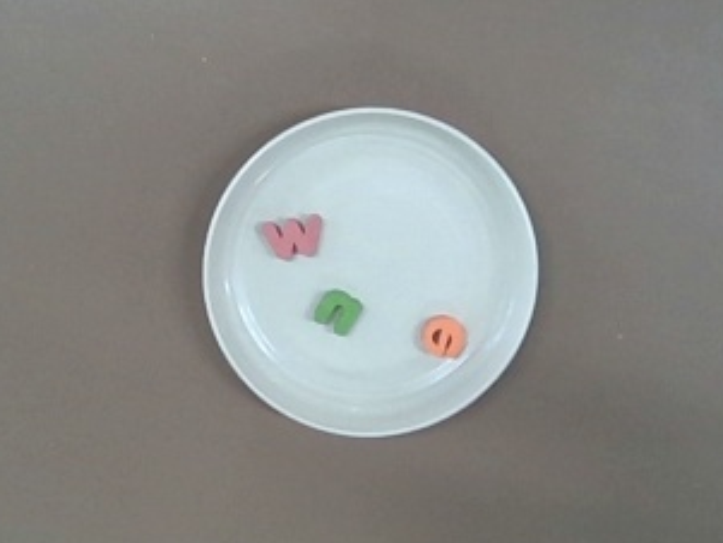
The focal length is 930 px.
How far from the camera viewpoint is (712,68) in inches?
22.04

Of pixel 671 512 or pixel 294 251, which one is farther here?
pixel 671 512

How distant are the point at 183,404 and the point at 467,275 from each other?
0.196m

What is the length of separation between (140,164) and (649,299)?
323mm

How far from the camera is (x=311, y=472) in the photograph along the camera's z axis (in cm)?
60.0

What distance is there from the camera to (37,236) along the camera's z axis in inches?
22.21

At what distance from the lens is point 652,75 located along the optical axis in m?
0.559

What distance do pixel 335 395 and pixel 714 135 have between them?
277 millimetres

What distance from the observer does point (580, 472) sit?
605 millimetres

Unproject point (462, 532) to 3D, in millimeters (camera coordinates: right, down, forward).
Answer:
(65, 170, 610)

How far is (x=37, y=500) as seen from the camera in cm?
59.7

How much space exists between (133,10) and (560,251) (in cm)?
29.5

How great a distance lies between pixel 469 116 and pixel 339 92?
0.079 m

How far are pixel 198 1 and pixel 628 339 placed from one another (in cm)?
33.4

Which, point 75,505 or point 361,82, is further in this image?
point 75,505

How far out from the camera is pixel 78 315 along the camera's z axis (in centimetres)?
57.5

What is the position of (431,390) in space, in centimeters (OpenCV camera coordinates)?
(4.2, 7.4, 58.0)

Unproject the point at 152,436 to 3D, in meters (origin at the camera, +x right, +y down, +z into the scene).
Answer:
(-0.135, 0.106, 0.592)

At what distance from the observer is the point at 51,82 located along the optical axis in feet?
1.794

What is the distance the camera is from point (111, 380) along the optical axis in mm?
584
